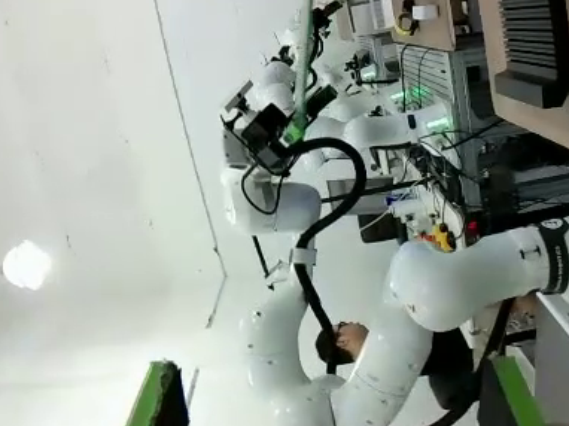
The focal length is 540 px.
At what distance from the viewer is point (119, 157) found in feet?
16.764

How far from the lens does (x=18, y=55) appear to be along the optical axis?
4637mm

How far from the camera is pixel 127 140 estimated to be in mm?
5044

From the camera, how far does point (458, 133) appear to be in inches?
73.31

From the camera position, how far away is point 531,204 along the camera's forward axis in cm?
225.6

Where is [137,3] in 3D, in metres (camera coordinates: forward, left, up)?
(4.534, 1.360, 1.909)

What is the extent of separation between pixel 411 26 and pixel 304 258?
4.722 ft

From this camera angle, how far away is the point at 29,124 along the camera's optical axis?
4.912 meters

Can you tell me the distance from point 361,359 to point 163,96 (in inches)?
174.26

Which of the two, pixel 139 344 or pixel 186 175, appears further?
pixel 186 175

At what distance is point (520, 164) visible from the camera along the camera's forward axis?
2117 millimetres

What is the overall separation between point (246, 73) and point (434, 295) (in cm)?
429.5

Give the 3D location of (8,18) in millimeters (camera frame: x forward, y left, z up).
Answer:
(4483, 2696, 1872)

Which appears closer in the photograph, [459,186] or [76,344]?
[459,186]

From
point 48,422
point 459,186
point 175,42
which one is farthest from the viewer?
point 175,42

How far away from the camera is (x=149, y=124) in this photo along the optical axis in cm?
499.4

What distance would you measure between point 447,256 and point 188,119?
14.542 feet

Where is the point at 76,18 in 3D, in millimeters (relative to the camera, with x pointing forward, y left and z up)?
(4538, 1960, 1810)

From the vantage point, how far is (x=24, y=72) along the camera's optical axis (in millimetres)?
4705

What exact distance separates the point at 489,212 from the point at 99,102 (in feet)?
12.918

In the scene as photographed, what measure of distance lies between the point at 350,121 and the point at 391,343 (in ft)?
3.927

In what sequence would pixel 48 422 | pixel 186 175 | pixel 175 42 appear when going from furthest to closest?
1. pixel 186 175
2. pixel 175 42
3. pixel 48 422

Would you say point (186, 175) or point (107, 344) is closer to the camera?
point (107, 344)
